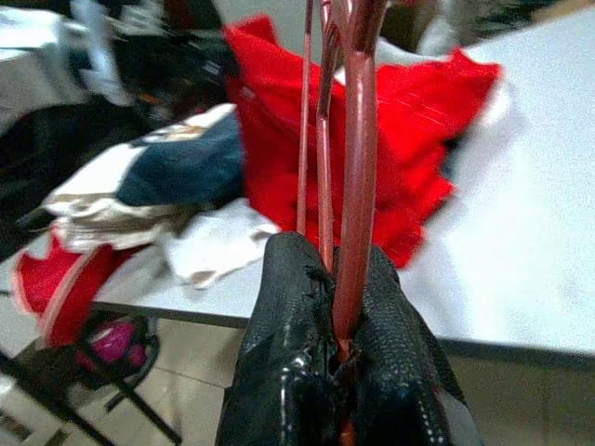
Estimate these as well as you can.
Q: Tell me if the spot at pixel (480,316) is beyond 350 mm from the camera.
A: no
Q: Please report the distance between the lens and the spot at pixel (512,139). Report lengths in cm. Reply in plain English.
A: Relative to the camera, the spot at pixel (512,139) sits at a depth of 36.6 cm.
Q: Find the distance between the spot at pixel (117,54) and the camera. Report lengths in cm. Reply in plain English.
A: The camera sees the spot at pixel (117,54) at a depth of 26.8 cm.
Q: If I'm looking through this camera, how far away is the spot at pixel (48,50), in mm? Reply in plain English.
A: From the viewpoint of this photo, the spot at pixel (48,50) is 259 mm away.
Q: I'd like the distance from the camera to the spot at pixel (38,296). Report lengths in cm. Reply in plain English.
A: The distance between the lens and the spot at pixel (38,296) is 46.8 cm.
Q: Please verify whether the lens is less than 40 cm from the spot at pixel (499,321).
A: yes
